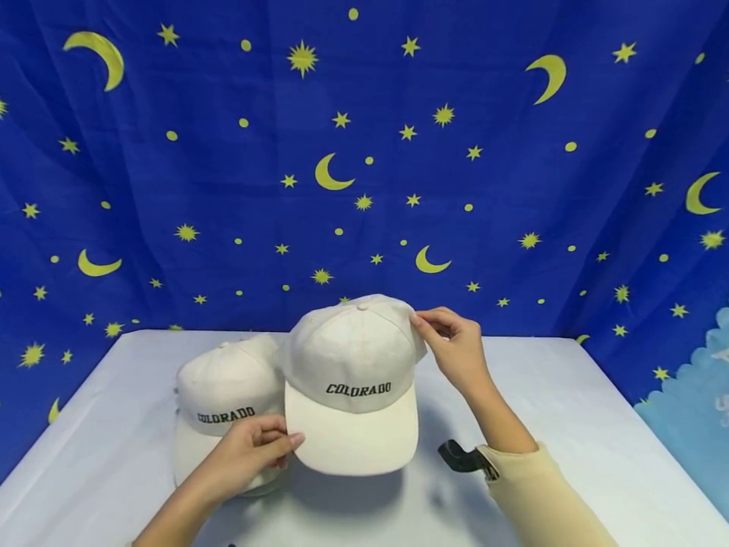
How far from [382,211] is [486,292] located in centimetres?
29.0

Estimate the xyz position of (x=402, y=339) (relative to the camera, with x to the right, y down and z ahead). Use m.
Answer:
(0.045, 0.090, 0.443)

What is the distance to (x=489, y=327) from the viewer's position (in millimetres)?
815

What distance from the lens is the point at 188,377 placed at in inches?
19.50

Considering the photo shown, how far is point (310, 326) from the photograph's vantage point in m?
0.453

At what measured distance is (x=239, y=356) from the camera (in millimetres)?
500

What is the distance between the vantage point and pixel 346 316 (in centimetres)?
43.9

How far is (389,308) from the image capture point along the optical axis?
460mm

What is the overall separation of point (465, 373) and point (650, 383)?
454mm

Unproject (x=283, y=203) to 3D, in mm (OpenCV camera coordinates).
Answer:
(-144, -138, 628)

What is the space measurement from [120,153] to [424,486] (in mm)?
704

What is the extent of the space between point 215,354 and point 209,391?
5.7cm

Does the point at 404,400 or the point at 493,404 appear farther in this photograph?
the point at 404,400

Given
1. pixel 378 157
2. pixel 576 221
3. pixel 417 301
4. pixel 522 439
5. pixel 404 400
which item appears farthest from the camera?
pixel 417 301

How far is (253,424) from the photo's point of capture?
42.7cm

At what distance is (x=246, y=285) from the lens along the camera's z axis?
724 mm

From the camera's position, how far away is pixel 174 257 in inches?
25.55

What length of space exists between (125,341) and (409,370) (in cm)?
61.4

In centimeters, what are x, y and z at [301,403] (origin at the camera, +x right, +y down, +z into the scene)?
(-8.0, 18.4, 45.2)

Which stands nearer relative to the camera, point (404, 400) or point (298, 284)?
point (404, 400)

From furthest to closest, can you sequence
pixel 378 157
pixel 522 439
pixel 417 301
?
pixel 417 301 > pixel 378 157 > pixel 522 439

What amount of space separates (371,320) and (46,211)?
1.756ft

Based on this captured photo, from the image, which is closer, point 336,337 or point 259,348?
point 336,337
